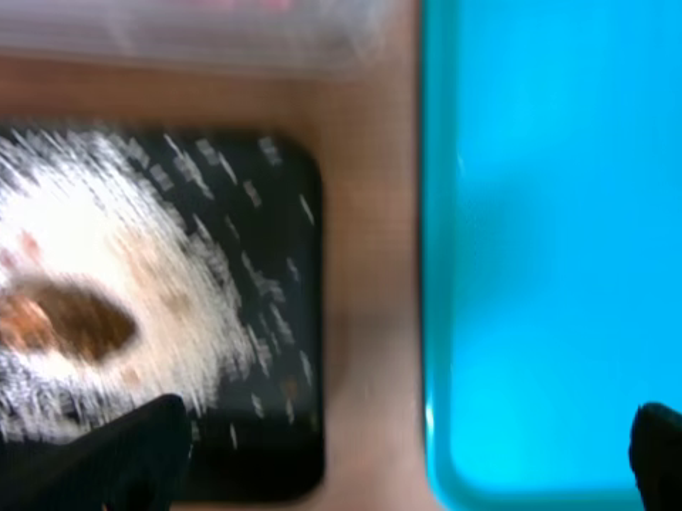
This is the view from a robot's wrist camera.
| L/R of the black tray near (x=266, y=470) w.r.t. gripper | Left |
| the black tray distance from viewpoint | 10 inches |
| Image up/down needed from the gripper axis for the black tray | Down |
